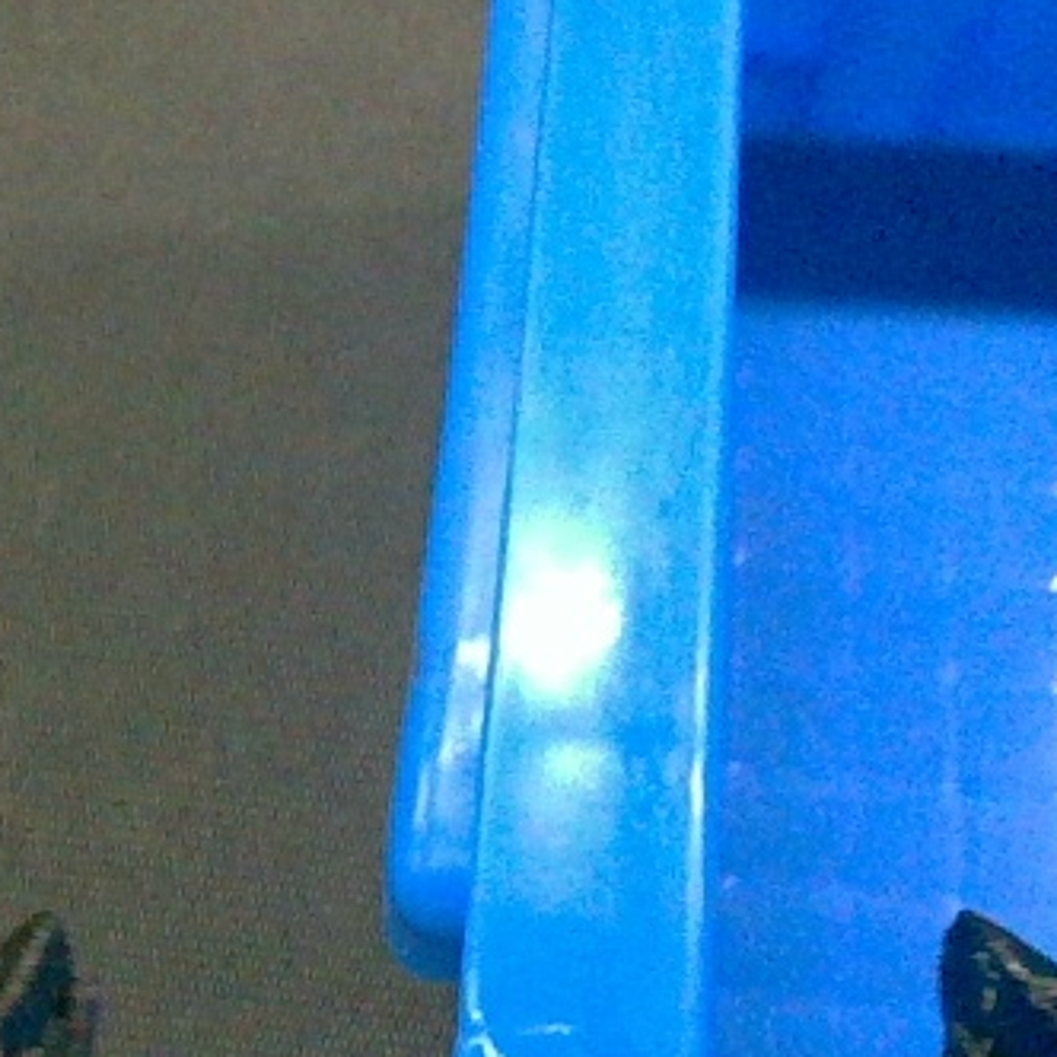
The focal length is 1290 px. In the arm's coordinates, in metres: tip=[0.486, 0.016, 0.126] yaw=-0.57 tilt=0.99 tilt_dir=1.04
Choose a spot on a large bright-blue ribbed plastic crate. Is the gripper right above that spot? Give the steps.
Large bright-blue ribbed plastic crate: pixel (918, 577)
Spot straight below the gripper: (511, 969)
Offset right in the picture ≈ 0.087 m
Offset up in the picture ≈ 0.106 m
Picture right, in the arm's axes = (cos(yaw), sin(yaw)) = (cos(-0.57), sin(-0.57)) = (0.842, -0.540)
Picture up, in the arm's axes = (-sin(yaw), cos(yaw)) = (0.540, 0.842)
Move = offset right × picture right + offset up × picture up = 0.087 × (0.842, -0.540) + 0.106 × (0.540, 0.842) = (0.130, 0.042) m
Goal = tip + move = (0.486, 0.016) + (0.130, 0.042) = (0.616, 0.058) m
Length of the move = √(0.130² + 0.042²) = 0.137 m
Lined up (within 0.02 m)? 0.137 ≥ 0.02, so no
